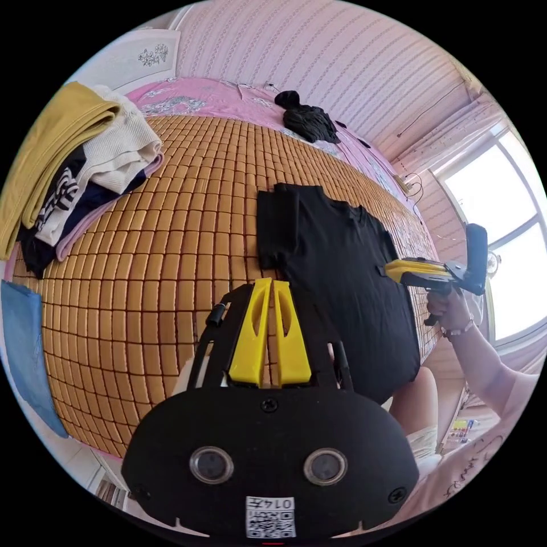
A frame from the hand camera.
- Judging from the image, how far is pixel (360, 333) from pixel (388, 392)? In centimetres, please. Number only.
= 20.9
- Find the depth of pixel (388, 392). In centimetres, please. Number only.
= 28.3
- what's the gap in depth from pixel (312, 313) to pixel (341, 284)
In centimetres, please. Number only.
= 20.8
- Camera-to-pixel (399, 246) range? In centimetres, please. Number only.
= 50.8
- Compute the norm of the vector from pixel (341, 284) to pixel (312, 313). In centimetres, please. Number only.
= 23.4
